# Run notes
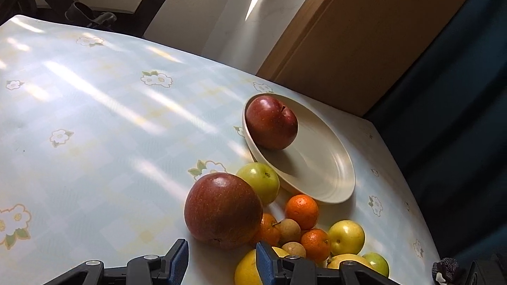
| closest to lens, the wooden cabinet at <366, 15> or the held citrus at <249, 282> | The held citrus. |
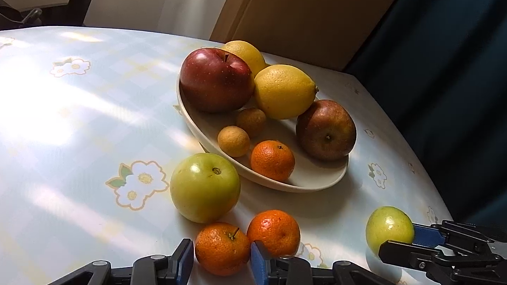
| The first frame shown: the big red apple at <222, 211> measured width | 6.1 centimetres. |
